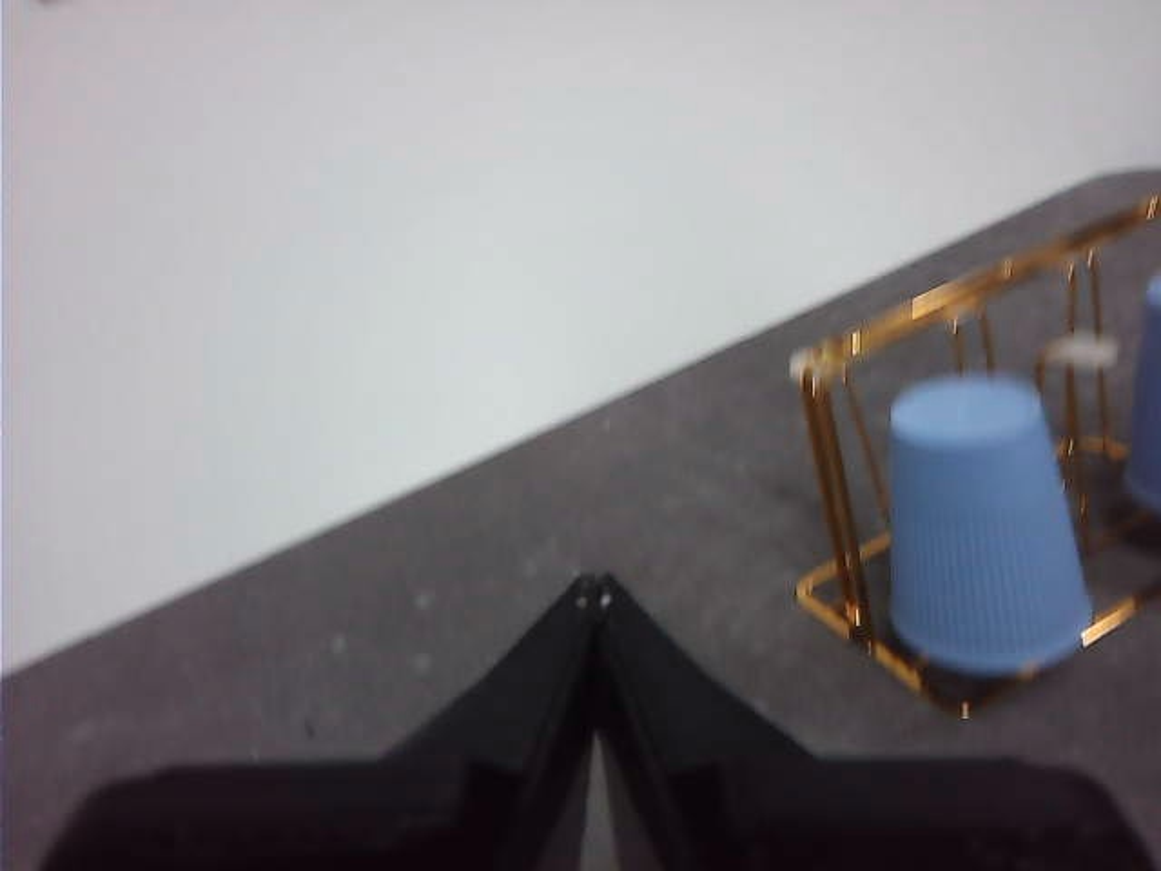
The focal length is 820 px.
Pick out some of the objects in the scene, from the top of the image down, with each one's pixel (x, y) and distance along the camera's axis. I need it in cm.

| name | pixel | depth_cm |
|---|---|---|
| blue plastic cup | [985, 567] | 33.1 |
| gold metal rack | [837, 592] | 47.8 |

